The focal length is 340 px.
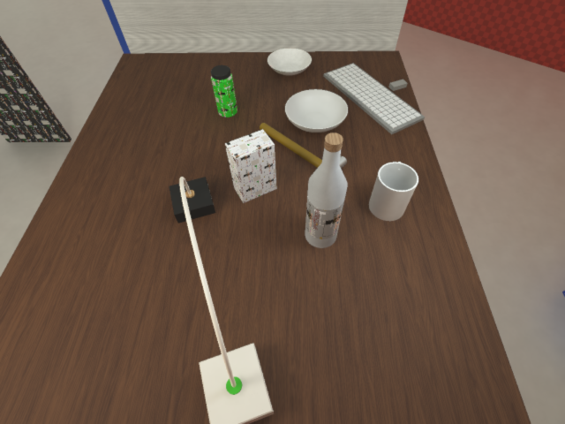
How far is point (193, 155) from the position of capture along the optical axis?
0.972 metres

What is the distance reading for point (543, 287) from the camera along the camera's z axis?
5.559 ft

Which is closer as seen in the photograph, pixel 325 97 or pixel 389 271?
pixel 389 271

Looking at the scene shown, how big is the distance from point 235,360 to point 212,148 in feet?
1.987

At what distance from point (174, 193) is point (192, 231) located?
331mm

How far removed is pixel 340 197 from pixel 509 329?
1460 millimetres

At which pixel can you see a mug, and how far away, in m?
[390,199], 0.759 m

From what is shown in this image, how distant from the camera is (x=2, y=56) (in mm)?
1880

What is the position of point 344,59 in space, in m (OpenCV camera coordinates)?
(0.233, -0.569, 1.252)

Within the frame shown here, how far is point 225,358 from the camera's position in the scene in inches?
20.20

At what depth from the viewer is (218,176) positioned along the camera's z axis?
0.922m

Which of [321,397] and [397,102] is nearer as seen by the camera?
[321,397]

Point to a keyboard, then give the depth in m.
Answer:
(373, 98), 1.084 m

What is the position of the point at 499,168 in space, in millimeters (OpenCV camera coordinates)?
(1405, -283, 2173)

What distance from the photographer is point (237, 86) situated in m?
1.167

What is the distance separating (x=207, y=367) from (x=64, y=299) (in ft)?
1.220

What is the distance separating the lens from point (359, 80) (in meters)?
1.142

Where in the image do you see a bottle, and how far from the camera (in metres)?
[326, 195], 0.630 metres

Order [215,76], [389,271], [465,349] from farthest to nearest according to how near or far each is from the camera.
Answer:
1. [215,76]
2. [389,271]
3. [465,349]

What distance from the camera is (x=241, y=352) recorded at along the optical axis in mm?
611

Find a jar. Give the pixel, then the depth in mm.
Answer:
[223,91], 986 mm
